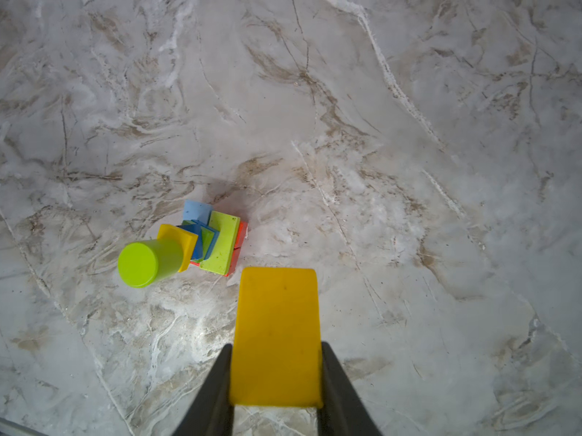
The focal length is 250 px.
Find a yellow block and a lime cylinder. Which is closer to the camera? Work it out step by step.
Yellow block: at (277, 351), depth ~ 8.1 cm
Lime cylinder: at (148, 259), depth ~ 16.6 cm
Compare the depths: 8.1 < 16.6
Closer to the camera: yellow block
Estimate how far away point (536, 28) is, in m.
0.283
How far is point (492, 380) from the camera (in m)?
0.276
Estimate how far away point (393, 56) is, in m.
0.297
